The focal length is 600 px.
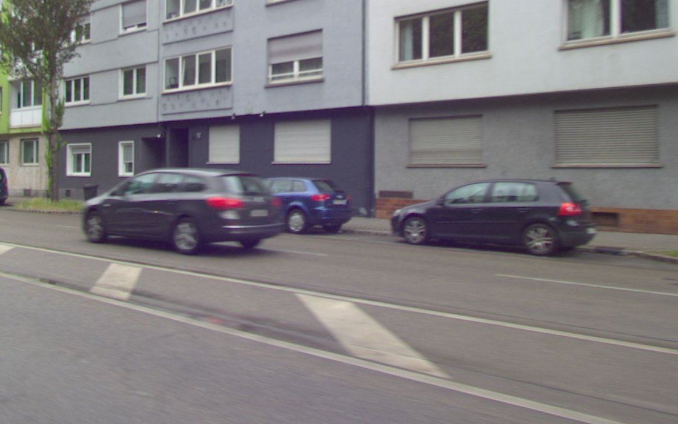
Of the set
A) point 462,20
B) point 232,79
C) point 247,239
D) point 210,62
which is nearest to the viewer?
point 247,239

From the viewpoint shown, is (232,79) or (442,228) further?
(232,79)

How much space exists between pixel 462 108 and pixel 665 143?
5000 millimetres

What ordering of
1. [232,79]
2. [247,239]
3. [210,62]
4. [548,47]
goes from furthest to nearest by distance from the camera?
[210,62] → [232,79] → [548,47] → [247,239]

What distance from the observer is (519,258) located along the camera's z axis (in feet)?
34.5

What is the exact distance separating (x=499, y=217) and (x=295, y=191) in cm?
471

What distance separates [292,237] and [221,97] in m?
14.3

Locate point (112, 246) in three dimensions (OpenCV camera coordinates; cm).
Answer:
(-406, 61, 1058)

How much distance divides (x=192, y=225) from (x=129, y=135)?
17943mm

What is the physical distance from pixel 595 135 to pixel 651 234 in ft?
8.95

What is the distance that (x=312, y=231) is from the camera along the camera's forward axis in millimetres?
9686

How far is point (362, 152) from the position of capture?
19.7 m

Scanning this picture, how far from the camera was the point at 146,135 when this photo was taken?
25502 mm

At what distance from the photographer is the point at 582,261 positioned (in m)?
10.7

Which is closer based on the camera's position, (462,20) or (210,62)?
(462,20)

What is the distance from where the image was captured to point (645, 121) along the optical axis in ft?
50.2

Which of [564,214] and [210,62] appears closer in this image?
[564,214]

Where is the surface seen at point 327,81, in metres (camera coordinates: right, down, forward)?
(-0.41, -4.19, 19.75)

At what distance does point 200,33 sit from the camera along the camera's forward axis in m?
22.9

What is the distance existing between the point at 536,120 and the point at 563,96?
0.87 meters

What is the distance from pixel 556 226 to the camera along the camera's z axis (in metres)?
11.9

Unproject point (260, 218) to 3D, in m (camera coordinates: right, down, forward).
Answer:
(-1.22, 0.10, 9.21)

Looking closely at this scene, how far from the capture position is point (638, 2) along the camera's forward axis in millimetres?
19001
